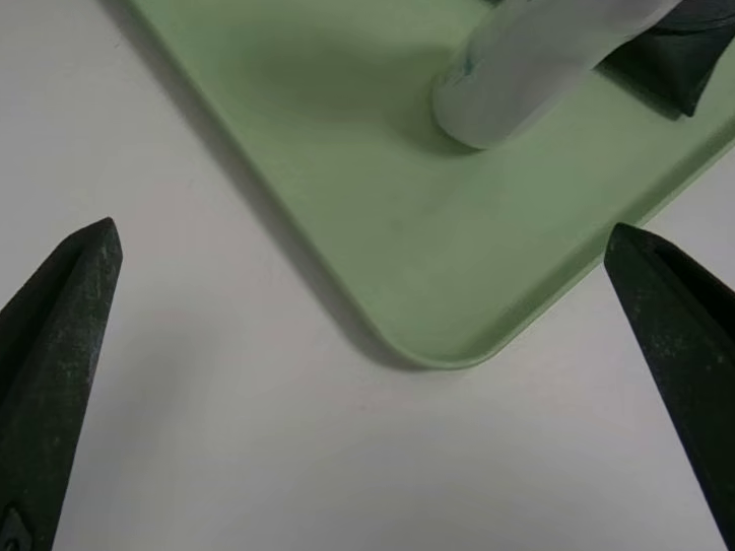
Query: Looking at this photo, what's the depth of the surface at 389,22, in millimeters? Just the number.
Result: 277
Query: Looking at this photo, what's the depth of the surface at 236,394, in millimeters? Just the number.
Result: 236
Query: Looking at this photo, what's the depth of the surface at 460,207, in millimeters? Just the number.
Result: 272
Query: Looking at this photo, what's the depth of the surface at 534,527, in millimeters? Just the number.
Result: 260
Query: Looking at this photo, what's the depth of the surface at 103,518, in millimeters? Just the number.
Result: 216
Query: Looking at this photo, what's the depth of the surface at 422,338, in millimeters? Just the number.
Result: 258
